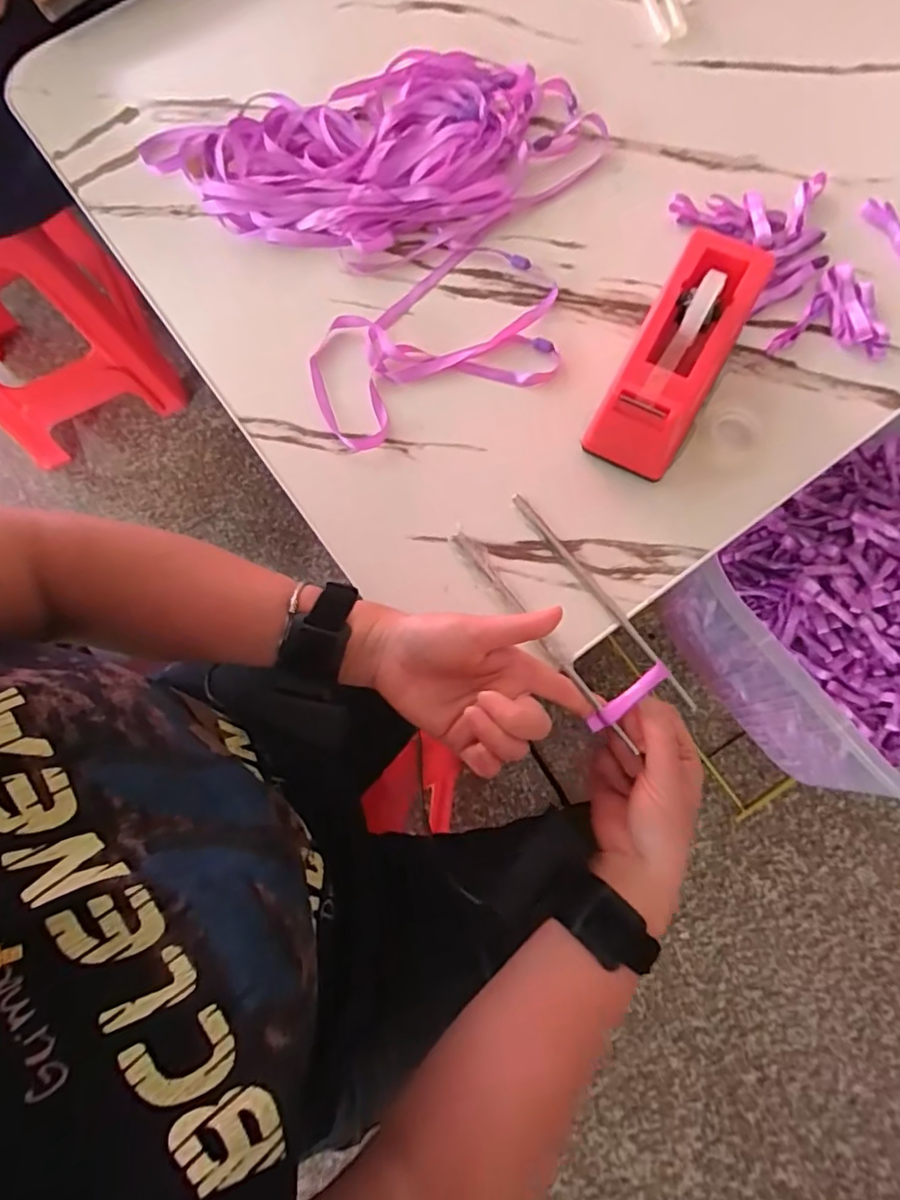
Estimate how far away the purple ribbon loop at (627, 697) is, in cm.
36.5
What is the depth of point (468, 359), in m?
0.446
